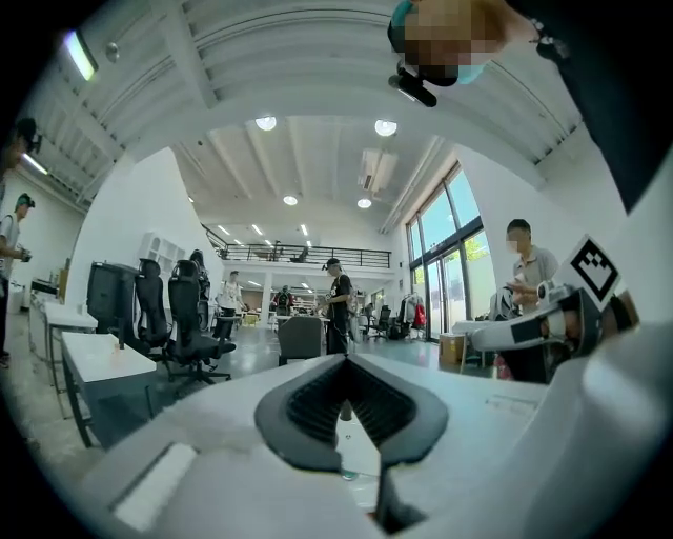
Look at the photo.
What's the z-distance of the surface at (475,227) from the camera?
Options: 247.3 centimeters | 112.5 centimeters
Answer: 247.3 centimeters
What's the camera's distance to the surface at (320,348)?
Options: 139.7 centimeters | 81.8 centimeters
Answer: 139.7 centimeters
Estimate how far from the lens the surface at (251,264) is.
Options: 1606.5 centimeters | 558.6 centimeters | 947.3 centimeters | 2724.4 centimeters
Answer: 558.6 centimeters
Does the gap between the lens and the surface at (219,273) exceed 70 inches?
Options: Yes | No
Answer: Yes
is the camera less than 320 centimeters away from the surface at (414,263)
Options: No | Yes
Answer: No
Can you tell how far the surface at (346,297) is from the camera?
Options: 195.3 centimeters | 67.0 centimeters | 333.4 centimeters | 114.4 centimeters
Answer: 195.3 centimeters
